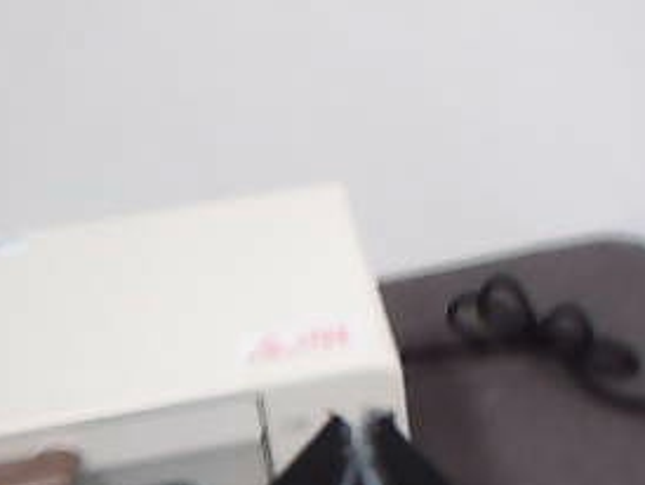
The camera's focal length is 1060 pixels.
**Question:** Of the spot at pixel (290, 394) and the spot at pixel (238, 8), which one is farther from the camera?
**Answer:** The spot at pixel (238, 8)

**Question:** Of the spot at pixel (302, 140) and the spot at pixel (203, 333), which one is farther from the camera?
**Answer:** The spot at pixel (302, 140)

**Question:** Of the spot at pixel (69, 8) and the spot at pixel (85, 453), which one is farther from the camera?
**Answer:** The spot at pixel (69, 8)

**Question:** what's the real distance the spot at pixel (196, 375) to the spot at pixel (238, 8)
**Answer:** 428 mm

